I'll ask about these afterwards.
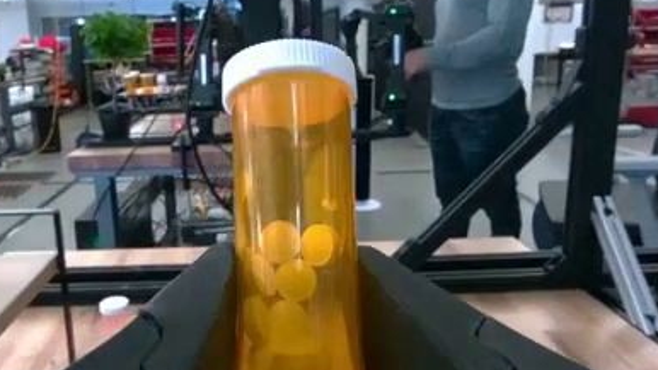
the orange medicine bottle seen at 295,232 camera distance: 9.7 centimeters
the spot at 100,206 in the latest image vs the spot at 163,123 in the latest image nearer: the spot at 100,206 in the latest image
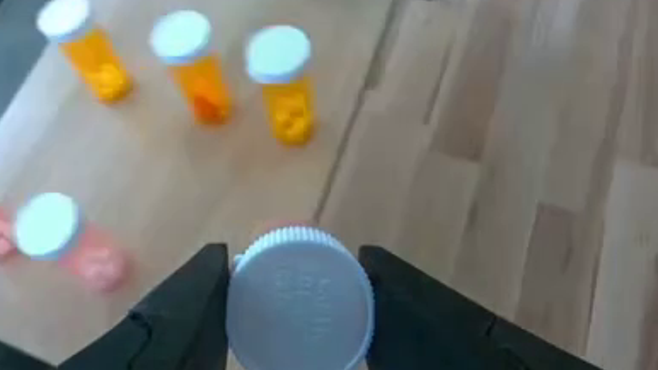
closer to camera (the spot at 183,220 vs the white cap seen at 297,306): the white cap seen at 297,306
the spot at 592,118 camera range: 44.0 centimeters
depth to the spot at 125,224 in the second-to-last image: 175.8 centimeters
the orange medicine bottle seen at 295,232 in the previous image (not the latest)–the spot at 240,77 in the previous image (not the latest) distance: 3.1 centimeters
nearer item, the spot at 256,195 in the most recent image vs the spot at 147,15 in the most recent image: the spot at 256,195 in the most recent image
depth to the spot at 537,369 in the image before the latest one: 6.6 centimeters
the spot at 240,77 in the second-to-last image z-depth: 10.3 centimeters
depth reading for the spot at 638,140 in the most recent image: 43.0 centimeters
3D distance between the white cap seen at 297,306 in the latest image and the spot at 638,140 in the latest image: 41.0 centimeters
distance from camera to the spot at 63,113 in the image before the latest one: 456.3 centimeters
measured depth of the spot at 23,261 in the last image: 26.0 centimeters
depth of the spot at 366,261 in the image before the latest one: 10.0 centimeters
